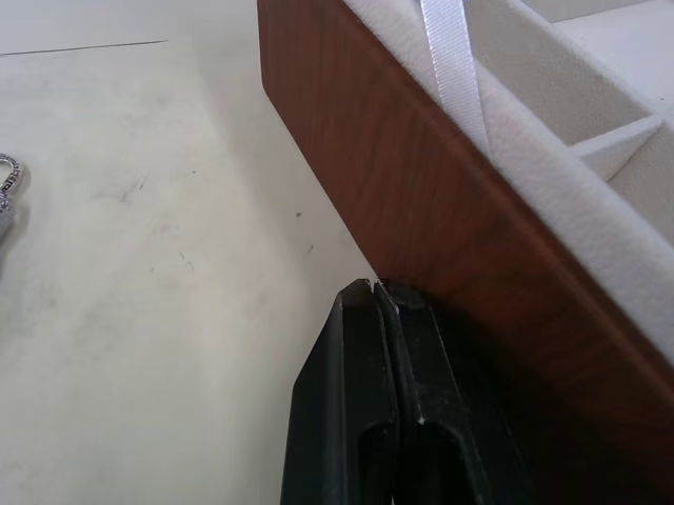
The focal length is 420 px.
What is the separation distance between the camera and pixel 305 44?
101 millimetres

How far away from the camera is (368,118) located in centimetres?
8.5

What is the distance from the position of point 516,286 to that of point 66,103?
154mm

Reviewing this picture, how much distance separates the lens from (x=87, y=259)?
107mm

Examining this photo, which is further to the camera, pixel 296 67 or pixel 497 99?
pixel 296 67

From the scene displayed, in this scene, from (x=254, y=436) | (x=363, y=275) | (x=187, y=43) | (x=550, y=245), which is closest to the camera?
(x=550, y=245)

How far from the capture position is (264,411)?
8.9 centimetres

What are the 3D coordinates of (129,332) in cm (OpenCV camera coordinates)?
(-4.9, 1.9, 9.7)

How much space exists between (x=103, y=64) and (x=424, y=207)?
0.145 meters

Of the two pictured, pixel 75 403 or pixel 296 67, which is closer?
pixel 75 403

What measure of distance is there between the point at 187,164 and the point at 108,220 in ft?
0.094

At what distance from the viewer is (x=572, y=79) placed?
10.4 centimetres

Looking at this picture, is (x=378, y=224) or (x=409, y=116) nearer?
(x=409, y=116)

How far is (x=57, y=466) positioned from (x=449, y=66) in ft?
0.340

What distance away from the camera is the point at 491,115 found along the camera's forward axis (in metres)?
0.062

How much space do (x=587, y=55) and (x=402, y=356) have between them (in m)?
0.090

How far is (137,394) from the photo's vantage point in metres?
0.089

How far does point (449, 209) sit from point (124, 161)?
104 mm

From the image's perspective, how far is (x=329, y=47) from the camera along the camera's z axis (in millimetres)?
91

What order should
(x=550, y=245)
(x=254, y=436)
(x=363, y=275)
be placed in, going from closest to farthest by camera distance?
(x=550, y=245)
(x=254, y=436)
(x=363, y=275)

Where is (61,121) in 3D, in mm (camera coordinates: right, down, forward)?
(-92, -43, 136)

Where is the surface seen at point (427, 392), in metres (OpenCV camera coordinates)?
(0.013, 0.020, 0.059)

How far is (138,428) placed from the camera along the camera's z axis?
8.6 centimetres
